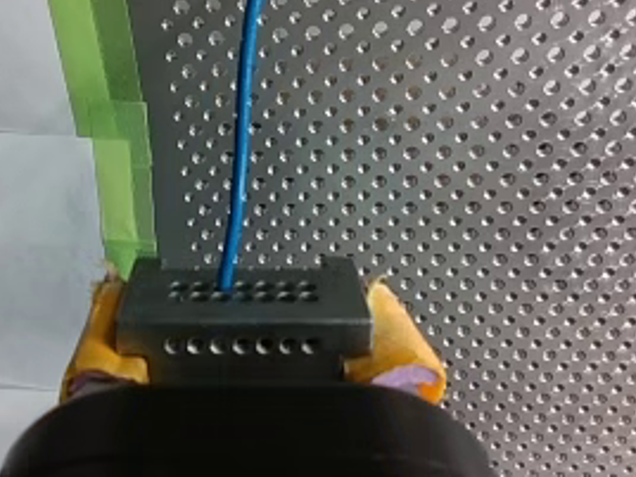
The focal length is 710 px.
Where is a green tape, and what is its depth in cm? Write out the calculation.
Pixel: (96, 22)
Edge pixels: (69, 93), (139, 80)
Apparent span = sqrt((139 - 69)**2 + (93 - 80)**2) = 71 px
Real span ~ 4.9 cm
Distance from the camera = focal length * real span / apparent span = 710 * 4.9 / 71 = 49.0 cm
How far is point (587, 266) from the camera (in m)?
0.481
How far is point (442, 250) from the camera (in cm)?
49.1
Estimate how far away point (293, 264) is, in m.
0.516
